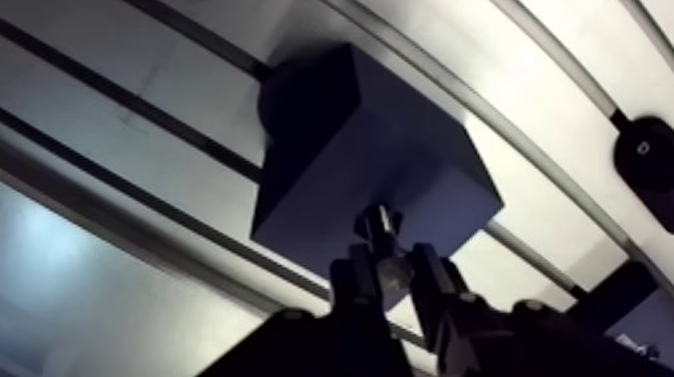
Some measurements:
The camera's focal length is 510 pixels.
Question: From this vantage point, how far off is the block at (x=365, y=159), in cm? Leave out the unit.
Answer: 18.7

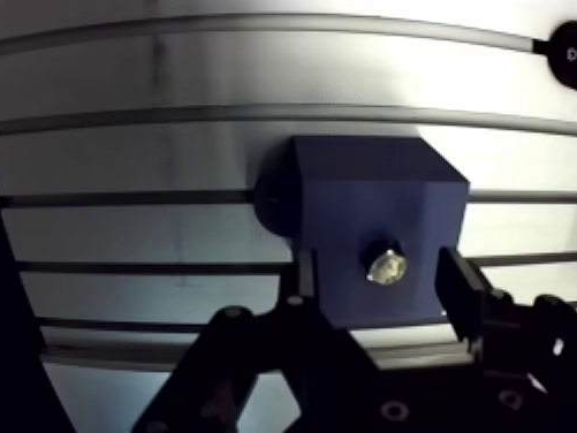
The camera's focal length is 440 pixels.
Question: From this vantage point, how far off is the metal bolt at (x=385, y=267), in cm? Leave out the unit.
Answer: 19.0

